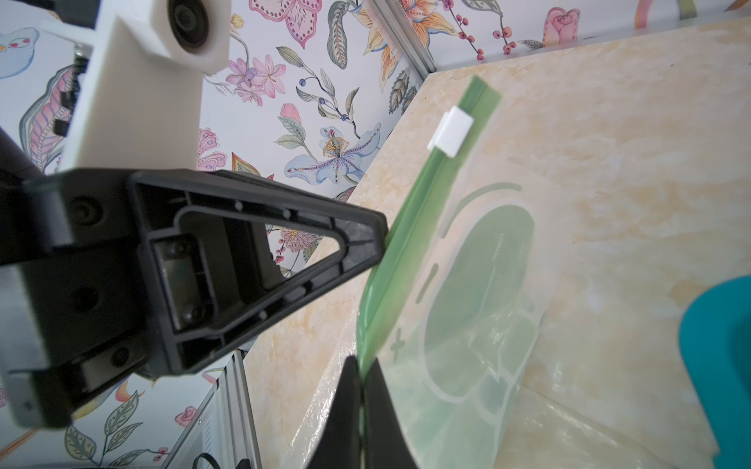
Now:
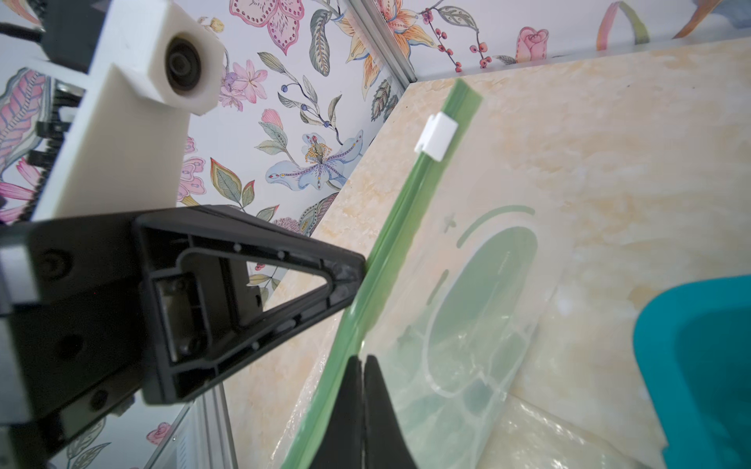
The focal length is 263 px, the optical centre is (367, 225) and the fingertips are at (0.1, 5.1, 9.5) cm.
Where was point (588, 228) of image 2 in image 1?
[623, 219]
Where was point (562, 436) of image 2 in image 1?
[592, 438]
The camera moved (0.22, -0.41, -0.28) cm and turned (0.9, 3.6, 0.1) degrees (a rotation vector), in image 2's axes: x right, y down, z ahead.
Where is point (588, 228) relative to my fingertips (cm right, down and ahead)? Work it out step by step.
In image 1: (623, 219)
Lens distortion: small
Without the rotation = (623, 219) rotated by (-0.9, -3.6, -0.1) degrees = (593, 223)
Disparity in x = 593 - 588 = 5 px, too small to triangulate
Depth ≈ 25.1 cm
Right of the camera = (x - centre x) · depth / focal length = (588 - 367) · 25.1 / 263 = 21.1 cm
Down from the camera = (y - centre y) · depth / focal length = (228 - 225) · 25.1 / 263 = 0.3 cm
Offset = (right, down, depth) - fingertips = (21.1, 0.3, 25.1) - (0.1, 5.1, 9.5) = (21.0, -4.8, 15.6) cm
Between the fingers? no
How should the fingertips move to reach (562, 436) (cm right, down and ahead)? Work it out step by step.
In image 1: (592, 438)
Lens distortion: small
Without the rotation = (592, 438) rotated by (-0.9, -3.6, -0.1) degrees = (568, 434)
Disparity in x = 568 - 562 = 6 px, too small to triangulate
Depth ≈ 20.0 cm
Right of the camera ≈ 14.9 cm
Down from the camera ≈ 15.0 cm
Offset = (right, down, depth) - fingertips = (14.9, 15.0, 20.0) - (0.1, 5.1, 9.5) = (14.8, 9.9, 10.5) cm
Between the fingers? no
